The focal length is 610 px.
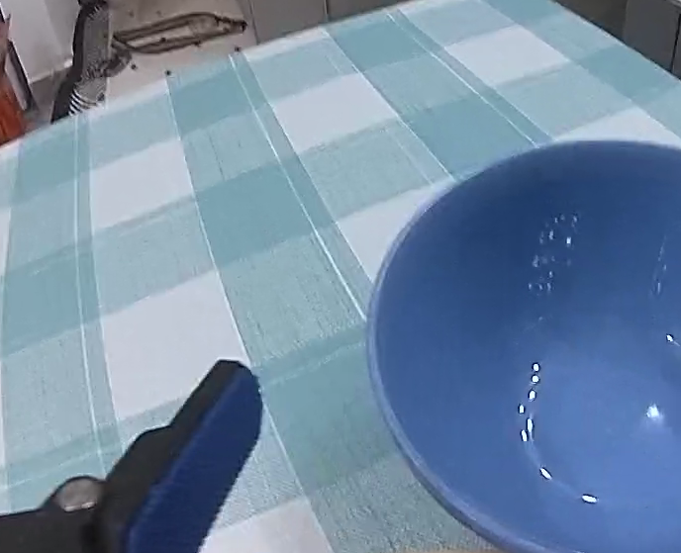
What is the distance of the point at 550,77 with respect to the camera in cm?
41.6

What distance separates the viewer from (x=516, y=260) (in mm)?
230

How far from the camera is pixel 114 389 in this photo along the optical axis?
30.1 cm

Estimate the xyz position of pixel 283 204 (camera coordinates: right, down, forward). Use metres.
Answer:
(-0.036, -0.043, 0.373)

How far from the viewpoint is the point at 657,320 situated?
228 millimetres

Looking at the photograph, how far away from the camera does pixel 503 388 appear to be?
22.2 centimetres

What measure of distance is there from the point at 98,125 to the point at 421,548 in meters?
0.420

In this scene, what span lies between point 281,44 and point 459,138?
22.1cm

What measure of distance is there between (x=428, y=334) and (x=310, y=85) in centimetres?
31.3

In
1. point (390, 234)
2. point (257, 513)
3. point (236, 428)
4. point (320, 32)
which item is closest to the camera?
point (236, 428)

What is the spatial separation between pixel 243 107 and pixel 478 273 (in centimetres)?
29.6

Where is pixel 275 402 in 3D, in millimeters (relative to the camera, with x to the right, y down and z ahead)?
(-32, 58, 280)

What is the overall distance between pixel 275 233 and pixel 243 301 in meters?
0.051

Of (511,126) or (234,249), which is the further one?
(511,126)

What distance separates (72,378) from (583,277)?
266 mm

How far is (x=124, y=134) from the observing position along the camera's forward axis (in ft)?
1.516

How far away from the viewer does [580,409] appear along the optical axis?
225 millimetres

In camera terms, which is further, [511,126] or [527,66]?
[527,66]

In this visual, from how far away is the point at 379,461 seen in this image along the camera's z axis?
251 millimetres

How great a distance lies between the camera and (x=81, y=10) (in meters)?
1.729

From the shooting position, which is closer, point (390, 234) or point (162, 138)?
point (390, 234)

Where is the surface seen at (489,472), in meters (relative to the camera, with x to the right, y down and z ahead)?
(0.046, 0.065, 0.188)

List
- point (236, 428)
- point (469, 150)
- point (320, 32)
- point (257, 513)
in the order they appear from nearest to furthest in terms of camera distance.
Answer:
point (236, 428)
point (257, 513)
point (469, 150)
point (320, 32)
